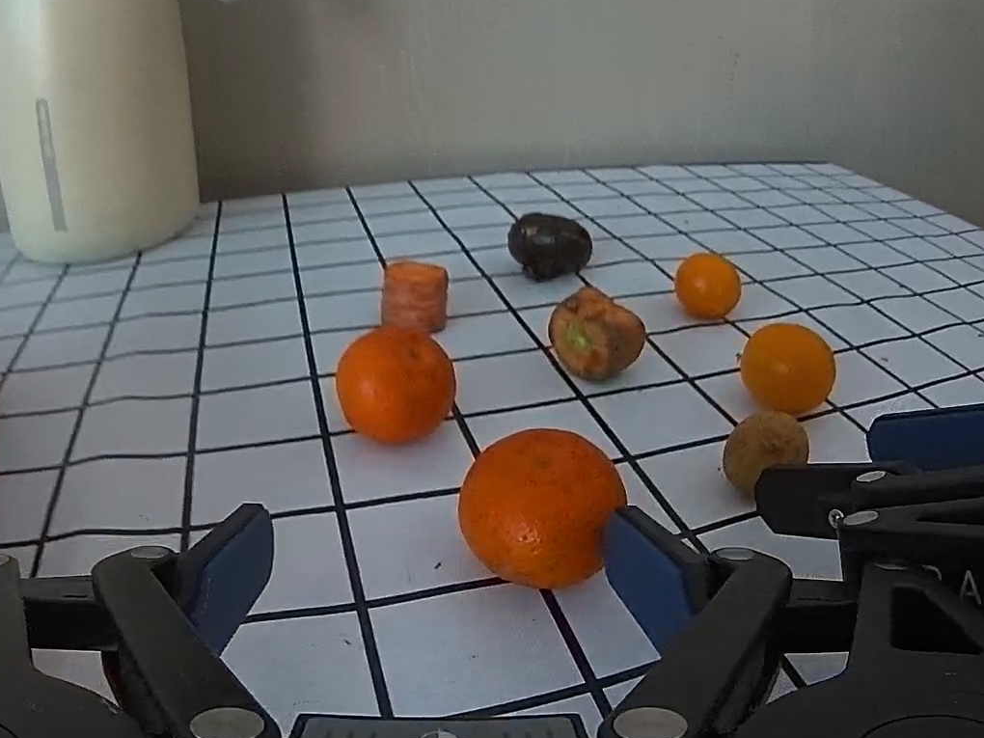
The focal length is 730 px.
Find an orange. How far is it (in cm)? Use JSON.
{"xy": [538, 498], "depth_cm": 16.8}
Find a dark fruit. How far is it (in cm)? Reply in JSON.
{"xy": [549, 246], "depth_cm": 35.3}
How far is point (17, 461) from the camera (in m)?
0.230
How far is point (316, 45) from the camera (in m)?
0.519
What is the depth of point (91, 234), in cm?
39.4
